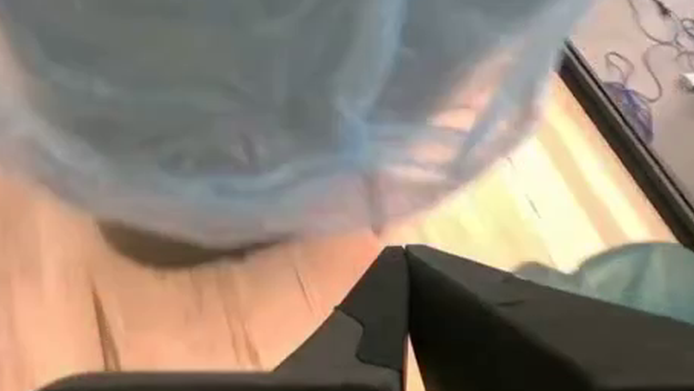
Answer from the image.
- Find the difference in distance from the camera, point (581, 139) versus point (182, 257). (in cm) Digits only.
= 17.3
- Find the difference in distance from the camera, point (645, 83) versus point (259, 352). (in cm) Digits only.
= 184.5
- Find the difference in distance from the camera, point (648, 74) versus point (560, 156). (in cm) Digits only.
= 173.0
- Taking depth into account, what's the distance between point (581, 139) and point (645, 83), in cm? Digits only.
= 203.2
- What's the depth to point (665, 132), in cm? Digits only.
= 195.6
